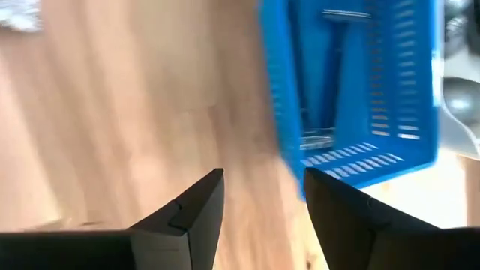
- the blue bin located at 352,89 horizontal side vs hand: right
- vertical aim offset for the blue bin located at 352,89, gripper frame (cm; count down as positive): -1.8
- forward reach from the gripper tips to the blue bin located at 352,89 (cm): 11.9
